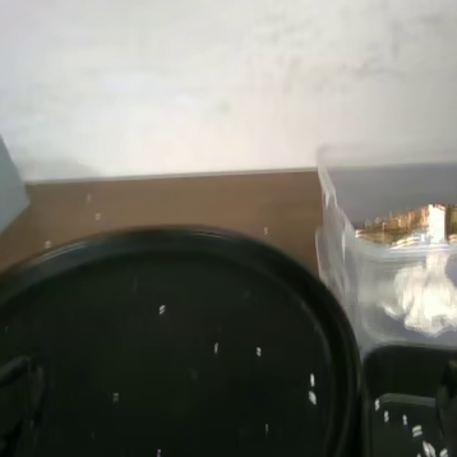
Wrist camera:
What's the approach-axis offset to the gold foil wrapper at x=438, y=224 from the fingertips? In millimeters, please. 287 millimeters.
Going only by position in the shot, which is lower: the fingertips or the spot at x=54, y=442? The spot at x=54, y=442.
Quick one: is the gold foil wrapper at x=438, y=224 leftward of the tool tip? No.
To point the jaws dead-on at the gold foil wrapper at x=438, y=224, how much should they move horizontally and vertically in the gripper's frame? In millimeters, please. Right: 188 millimeters, down: 87 millimeters.
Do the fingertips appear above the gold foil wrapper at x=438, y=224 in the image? No.
